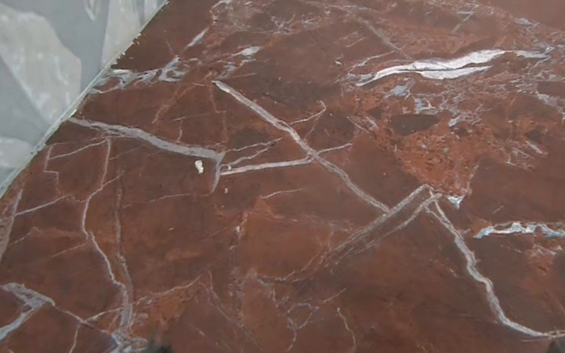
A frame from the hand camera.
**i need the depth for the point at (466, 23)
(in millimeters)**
It's about 258 mm away.

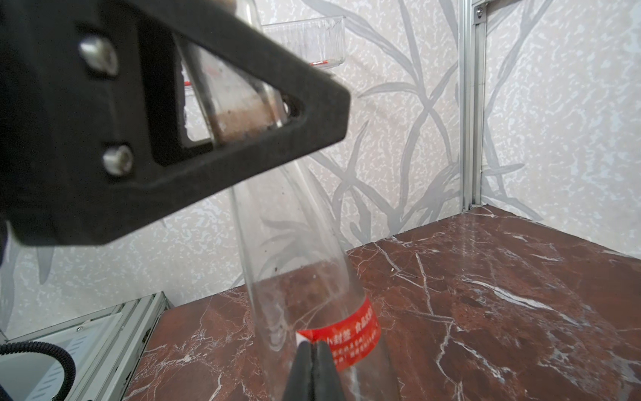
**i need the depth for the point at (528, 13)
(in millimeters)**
It's about 443 mm away.

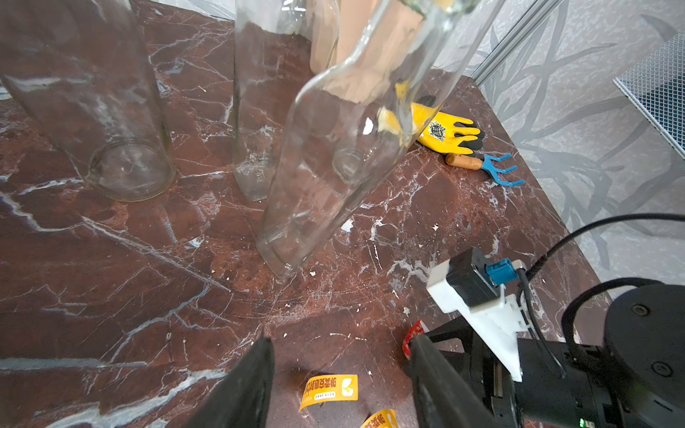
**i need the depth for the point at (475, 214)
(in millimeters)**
It's about 442 mm away.

